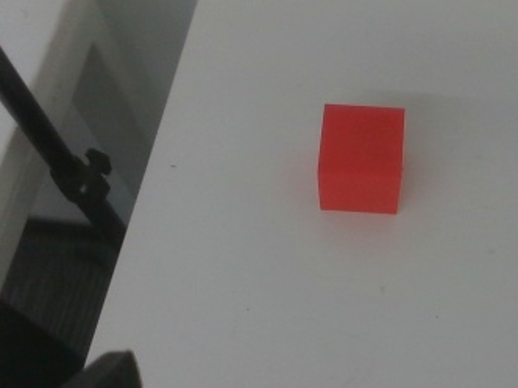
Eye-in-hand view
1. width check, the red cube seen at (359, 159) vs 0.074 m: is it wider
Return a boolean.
False
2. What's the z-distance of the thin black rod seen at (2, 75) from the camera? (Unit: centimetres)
40.8
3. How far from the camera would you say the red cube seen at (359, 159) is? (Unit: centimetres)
41.4
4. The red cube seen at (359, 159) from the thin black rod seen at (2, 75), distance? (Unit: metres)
0.211
